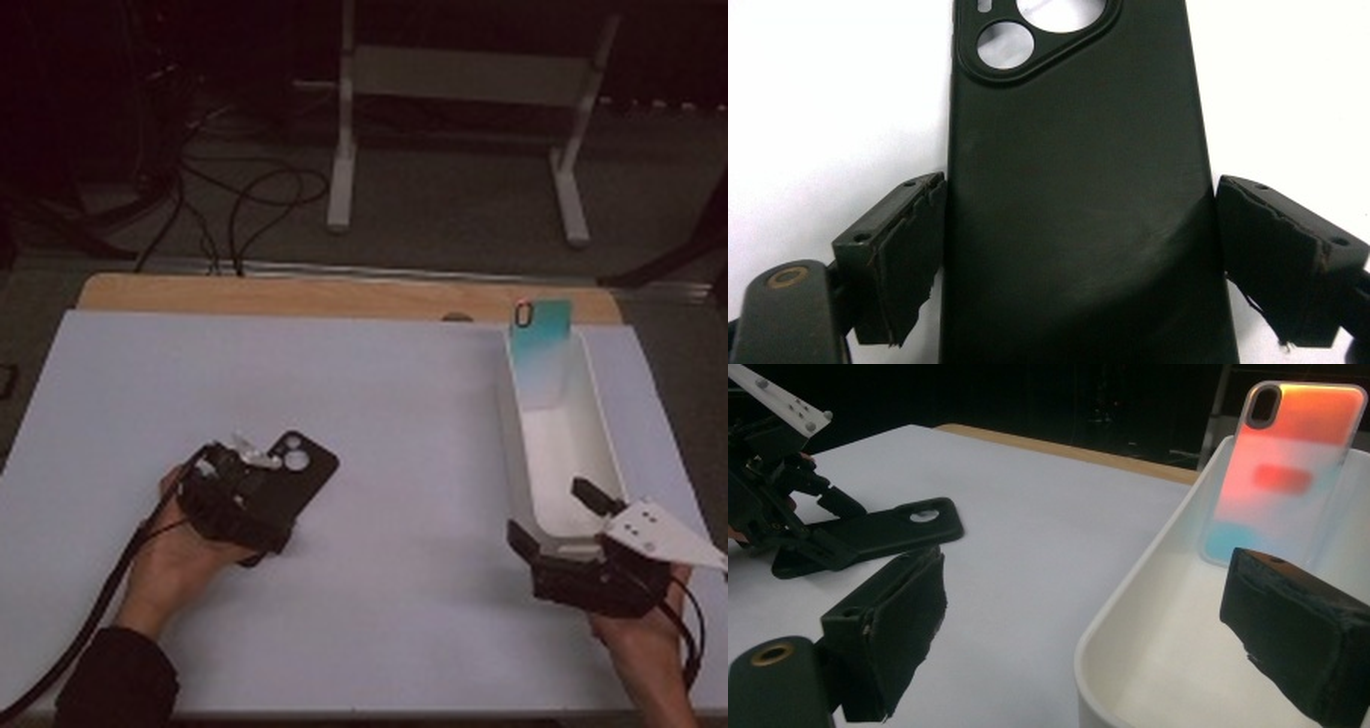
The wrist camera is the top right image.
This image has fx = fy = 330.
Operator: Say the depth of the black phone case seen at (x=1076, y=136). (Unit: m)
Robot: Close to 0.092 m.
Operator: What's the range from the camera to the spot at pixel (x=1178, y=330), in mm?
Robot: That's 81 mm.
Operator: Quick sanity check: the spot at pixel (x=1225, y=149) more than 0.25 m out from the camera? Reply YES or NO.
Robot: NO
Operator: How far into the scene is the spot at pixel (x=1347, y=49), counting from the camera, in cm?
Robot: Approximately 11.2 cm.
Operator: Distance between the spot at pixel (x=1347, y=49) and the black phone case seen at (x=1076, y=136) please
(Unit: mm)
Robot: Just about 103 mm.
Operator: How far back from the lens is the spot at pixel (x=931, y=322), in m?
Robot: Looks like 0.086 m.
